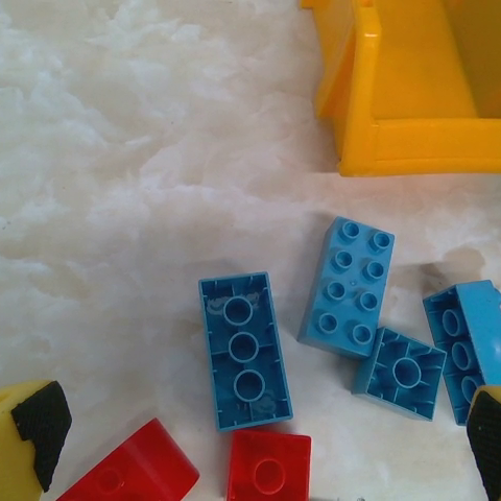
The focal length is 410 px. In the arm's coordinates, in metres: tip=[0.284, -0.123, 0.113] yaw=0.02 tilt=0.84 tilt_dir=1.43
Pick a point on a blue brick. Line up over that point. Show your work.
Blue brick: at (251, 390)
Going straight down, the gripper lands at: (232, 409)
Offset right in the image ≈ 0.007 m
Offset up in the image ≈ 0.008 m
Image right, in the arm's axes = (cos(yaw), sin(yaw)) = (cos(0.02), sin(0.02)) = (1.000, 0.020)
Image up, in the arm's axes = (-sin(yaw), cos(yaw)) = (-0.020, 1.000)
Move = offset right · image right + offset up · image up = 0.007 · (1.000, 0.020) + 0.008 · (-0.020, 1.000) = (0.007, 0.008) m
Target = tip + move = (0.284, -0.123) + (0.007, 0.008) = (0.291, -0.115) m
Distance to move = √(0.007² + 0.008²) = 0.011 m
Already lined up (within 0.02 m)? 0.011 < 0.02, so yes
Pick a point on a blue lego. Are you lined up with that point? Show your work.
Blue lego: at (399, 378)
Going straight down, the gripper lands at: (232, 409)
Offset right in the image ≈ 0.076 m
Offset up in the image ≈ 0.013 m
Image right, in the arm's axes = (cos(yaw), sin(yaw)) = (cos(0.02), sin(0.02)) = (1.000, 0.020)
Image up, in the arm's axes = (-sin(yaw), cos(yaw)) = (-0.020, 1.000)
Move = offset right · image right + offset up · image up = 0.076 · (1.000, 0.020) + 0.013 · (-0.020, 1.000) = (0.076, 0.015) m
Target = tip + move = (0.284, -0.123) + (0.076, 0.015) = (0.360, -0.108) m
Distance to move = √(0.076² + 0.015²) = 0.077 m
Lined up (within 0.02 m)? 0.077 ≥ 0.02, so no
